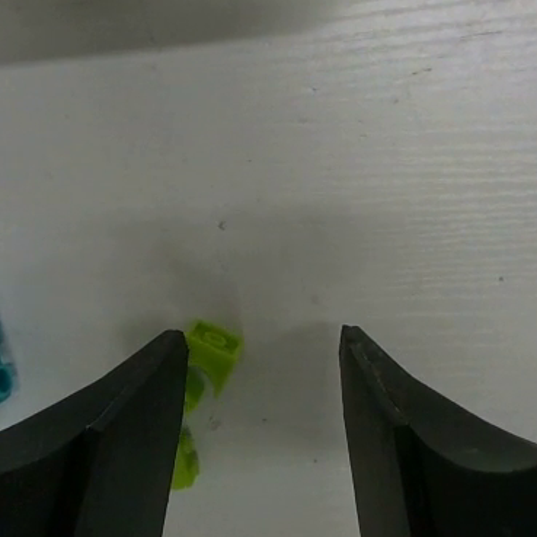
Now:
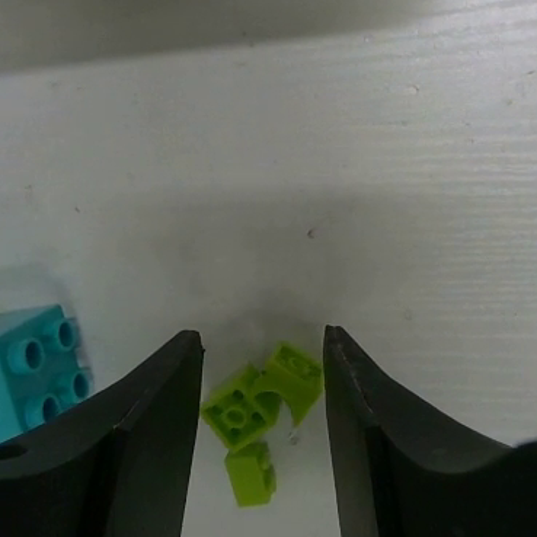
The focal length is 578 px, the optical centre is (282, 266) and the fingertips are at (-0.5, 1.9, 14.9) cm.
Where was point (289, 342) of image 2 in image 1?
[203, 318]
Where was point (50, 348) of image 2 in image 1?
out of view
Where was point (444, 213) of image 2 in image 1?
[345, 203]
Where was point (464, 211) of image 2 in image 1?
[363, 201]
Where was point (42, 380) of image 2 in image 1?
out of view
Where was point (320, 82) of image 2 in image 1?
[226, 84]
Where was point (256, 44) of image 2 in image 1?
[165, 49]
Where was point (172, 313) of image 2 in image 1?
[96, 305]
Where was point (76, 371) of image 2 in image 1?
out of view
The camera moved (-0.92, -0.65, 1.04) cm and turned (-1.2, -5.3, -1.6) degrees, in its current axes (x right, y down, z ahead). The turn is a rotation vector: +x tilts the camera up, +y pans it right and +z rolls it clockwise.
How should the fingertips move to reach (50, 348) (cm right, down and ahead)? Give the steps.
Match in image 1: out of view, so can't triangulate
Depth by eye ~ 16.0 cm
Right of the camera = (x - centre x) * depth / focal length = (50 - 282) * 16.0 / 578 = -6.4 cm
Down from the camera = (y - centre y) * depth / focal length = (348 - 266) * 16.0 / 578 = 2.3 cm
From the fingertips = (right, down, depth) - fingertips = (-6.4, 2.3, 16.0) - (-0.5, 1.9, 14.9) = (-5.9, 0.4, 1.1) cm
Between the fingers? no
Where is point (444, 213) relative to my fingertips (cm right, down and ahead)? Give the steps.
Match in image 1: (345, 203)
Lens distortion: small
Corrected for the turn = (345, 203) rotated by (1.2, 5.3, 1.6) degrees = (402, 192)
Shift in x = 402 - 444 = -42 px
Pixels from centre = 402 - 282 = 120 px
Depth = (focal length * move right - pixels from centre * move ahead) / shift = (578 * (-0.92) - 120 * 1.04) / (-42) = (-531.76 - 124.8) / (-42) = -656.56 / (-42) = 15.6 cm
Right of the camera = (x - centre x) * depth / focal length = (444 - 282) * 15.6 / 578 = 4.4 cm
Down from the camera = (y - centre y) * depth / focal length = (213 - 266) * 15.6 / 578 = -1.4 cm
From the fingertips = (right, down, depth) - fingertips = (4.4, -1.4, 15.6) - (-0.5, 1.9, 14.9) = (4.9, -3.3, 0.7) cm
Between the fingers? no
